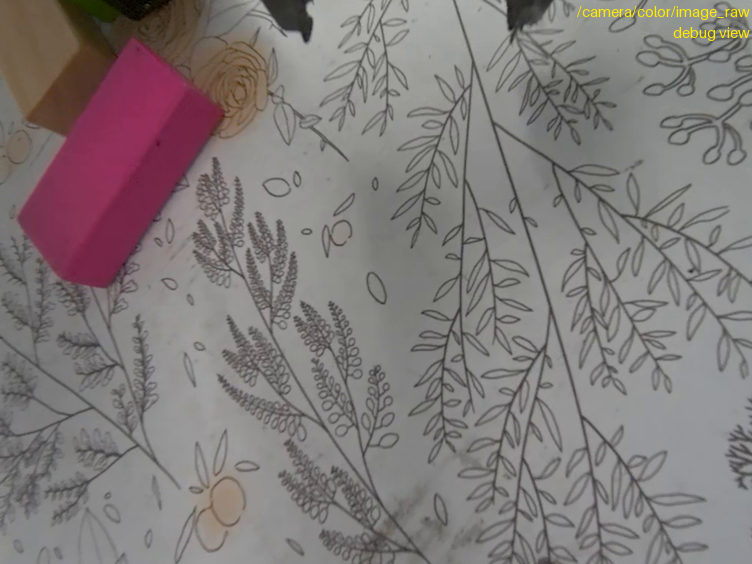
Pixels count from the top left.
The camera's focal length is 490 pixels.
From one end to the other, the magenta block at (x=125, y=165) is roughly 6.1 cm.
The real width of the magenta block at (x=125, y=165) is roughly 3.3 cm.
